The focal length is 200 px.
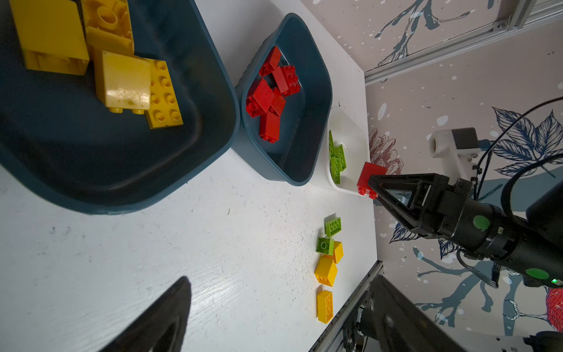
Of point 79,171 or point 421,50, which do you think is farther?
point 421,50

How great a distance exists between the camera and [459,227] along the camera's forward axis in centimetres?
23.3

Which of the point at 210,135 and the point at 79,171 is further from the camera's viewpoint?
the point at 210,135

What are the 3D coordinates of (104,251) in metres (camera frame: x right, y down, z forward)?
(-0.154, 0.065, 0.173)

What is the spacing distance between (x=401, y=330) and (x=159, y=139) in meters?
0.24

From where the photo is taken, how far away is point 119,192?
0.17m

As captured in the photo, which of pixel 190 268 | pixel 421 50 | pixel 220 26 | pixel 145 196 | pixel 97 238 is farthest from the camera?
pixel 421 50

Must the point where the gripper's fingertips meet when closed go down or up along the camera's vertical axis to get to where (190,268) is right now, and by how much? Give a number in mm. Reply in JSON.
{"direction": "down", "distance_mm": 54}

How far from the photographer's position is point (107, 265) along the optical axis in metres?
0.17

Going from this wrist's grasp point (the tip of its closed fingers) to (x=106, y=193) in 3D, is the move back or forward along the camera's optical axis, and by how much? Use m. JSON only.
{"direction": "forward", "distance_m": 0.077}

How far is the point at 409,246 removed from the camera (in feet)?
2.48

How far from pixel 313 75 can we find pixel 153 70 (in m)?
0.29

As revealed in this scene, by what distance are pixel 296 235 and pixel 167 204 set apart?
0.24 m

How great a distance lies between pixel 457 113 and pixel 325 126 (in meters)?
0.60

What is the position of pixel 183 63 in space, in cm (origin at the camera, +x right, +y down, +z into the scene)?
(-10.7, -11.1, 21.8)

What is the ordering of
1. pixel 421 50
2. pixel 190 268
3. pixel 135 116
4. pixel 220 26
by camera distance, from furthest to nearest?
pixel 421 50, pixel 220 26, pixel 190 268, pixel 135 116

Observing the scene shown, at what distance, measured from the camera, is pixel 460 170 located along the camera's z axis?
0.832 feet

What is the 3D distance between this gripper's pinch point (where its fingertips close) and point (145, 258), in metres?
0.17

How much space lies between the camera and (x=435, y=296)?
703 mm

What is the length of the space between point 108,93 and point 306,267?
39.7 centimetres

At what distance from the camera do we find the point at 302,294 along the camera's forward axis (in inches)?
15.39

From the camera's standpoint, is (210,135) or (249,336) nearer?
(210,135)

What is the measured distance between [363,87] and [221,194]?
2.379 feet

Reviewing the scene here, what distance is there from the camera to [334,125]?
459 millimetres

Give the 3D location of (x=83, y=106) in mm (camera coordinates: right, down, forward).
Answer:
(-166, -52, 167)

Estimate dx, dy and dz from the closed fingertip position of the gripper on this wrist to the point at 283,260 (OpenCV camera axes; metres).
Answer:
(0.006, 0.098, 0.259)

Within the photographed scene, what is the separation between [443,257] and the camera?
68.7cm
